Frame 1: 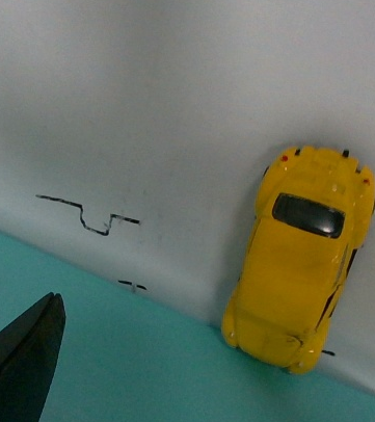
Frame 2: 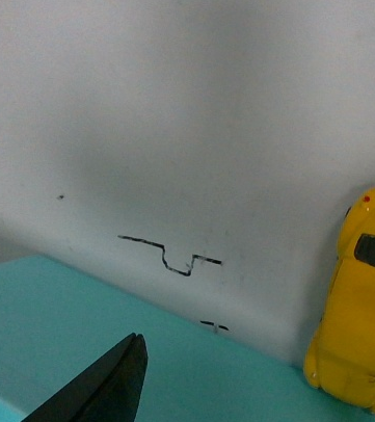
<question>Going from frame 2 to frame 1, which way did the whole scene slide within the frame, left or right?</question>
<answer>Left.</answer>
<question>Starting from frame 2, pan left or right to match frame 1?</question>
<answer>Right.</answer>
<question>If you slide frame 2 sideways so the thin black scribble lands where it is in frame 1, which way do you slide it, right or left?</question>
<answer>Left.</answer>
